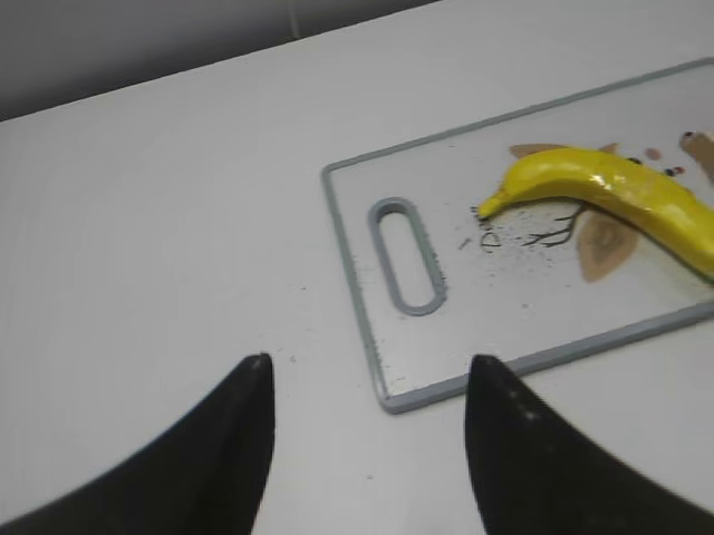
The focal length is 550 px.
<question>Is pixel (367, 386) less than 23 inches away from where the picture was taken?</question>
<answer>Yes</answer>
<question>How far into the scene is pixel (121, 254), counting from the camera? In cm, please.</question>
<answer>Roughly 46.0 centimeters.</answer>
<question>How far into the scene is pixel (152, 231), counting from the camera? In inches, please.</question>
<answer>18.5 inches from the camera.</answer>
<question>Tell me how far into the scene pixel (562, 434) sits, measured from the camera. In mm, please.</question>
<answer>That's 86 millimeters.</answer>
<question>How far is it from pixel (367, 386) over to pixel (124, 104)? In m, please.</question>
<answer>0.414 meters or so.</answer>
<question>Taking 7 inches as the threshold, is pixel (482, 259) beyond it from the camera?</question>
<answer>Yes</answer>
